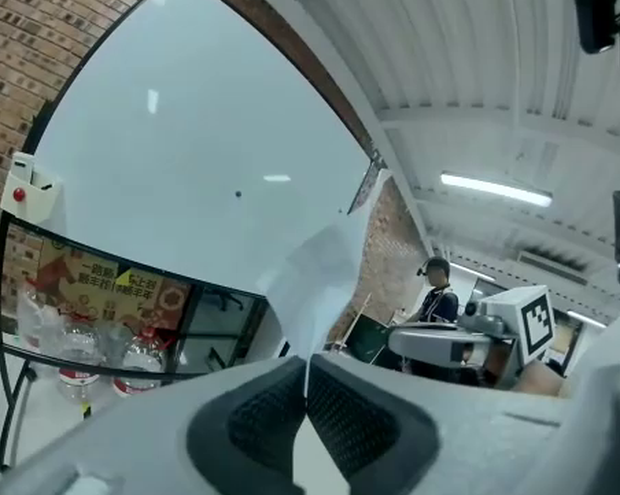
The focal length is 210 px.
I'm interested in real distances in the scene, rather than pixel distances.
How far from point (482, 325) is point (135, 189)?
Answer:
69.2 cm
How much distance separates the camera from point (173, 303)?
Answer:
74.7 cm
From this vantage point, how far off is point (135, 189)?
Answer:
41.1 cm
What depth does the camera see point (473, 381) at?
Answer:
15.5 cm
which one closer to camera, point (390, 81) or point (150, 235)?
Answer:
Point (150, 235)
How far from the camera would you say point (482, 325) is?
Answer:
17.2 cm
Report the depth value at point (406, 329).
Answer:
18.7 cm
